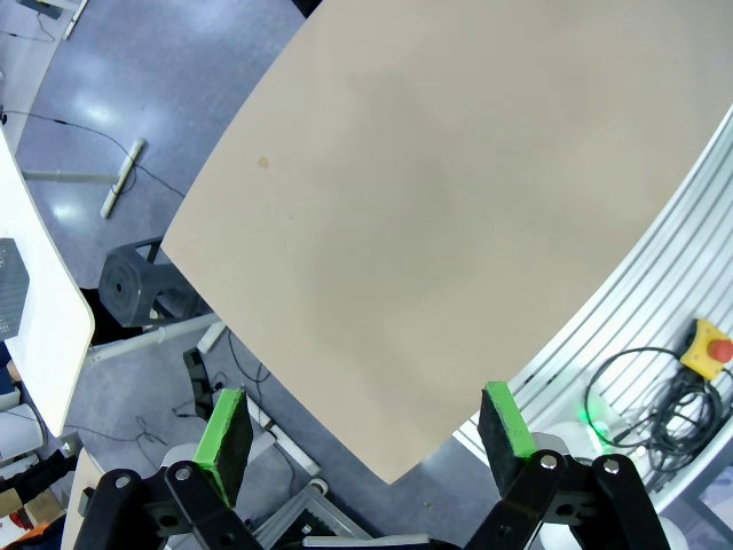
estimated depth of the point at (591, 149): 475 mm
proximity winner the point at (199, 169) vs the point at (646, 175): the point at (646, 175)
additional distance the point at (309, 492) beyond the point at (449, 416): 1063 mm
